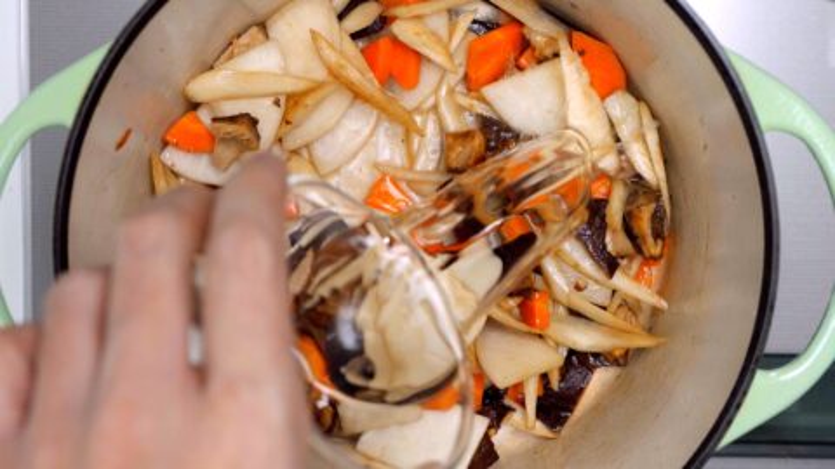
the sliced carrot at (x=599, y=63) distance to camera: 49.1 cm
